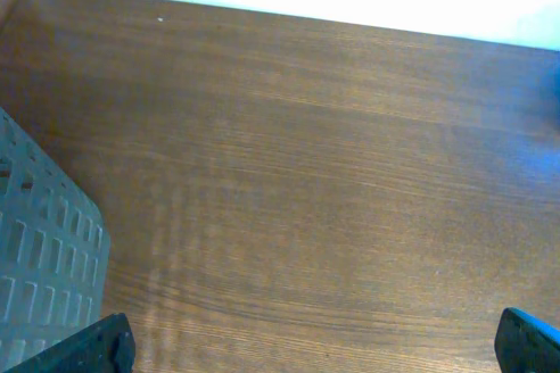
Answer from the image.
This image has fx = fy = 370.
Input: Would the gripper have to move left or right to meet the grey crate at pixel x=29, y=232? Use a full sentence.
Output: The side of the gripper that the grey crate is on is the left.
Input: How far ahead of the fingertips, along the gripper's axis, is the grey crate? Use a full sentence.
Output: In the gripper's forward direction, the gap from the tips to the grey crate measures 15.5 cm.
